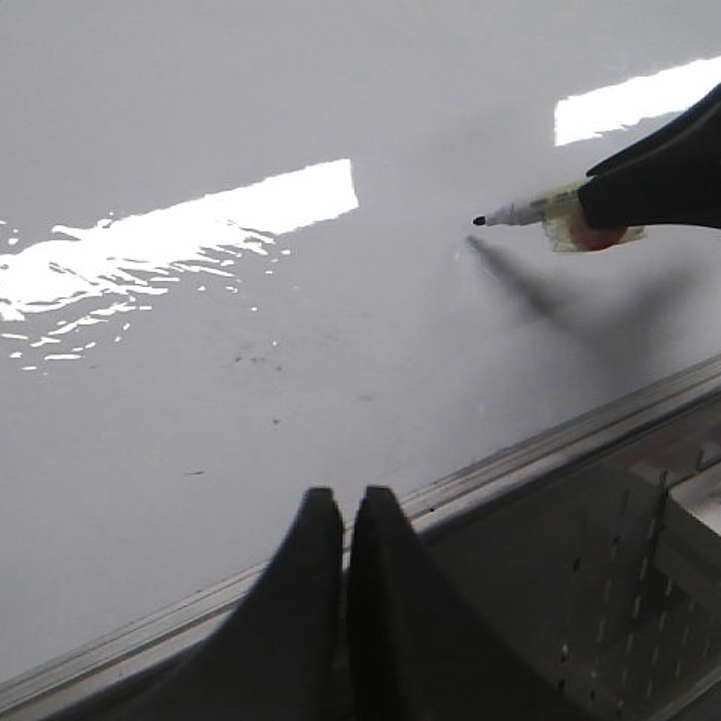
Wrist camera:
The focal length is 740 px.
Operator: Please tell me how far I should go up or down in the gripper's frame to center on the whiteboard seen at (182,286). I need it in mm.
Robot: down by 27 millimetres
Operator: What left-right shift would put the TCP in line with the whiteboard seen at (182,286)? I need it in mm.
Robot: left by 71 millimetres
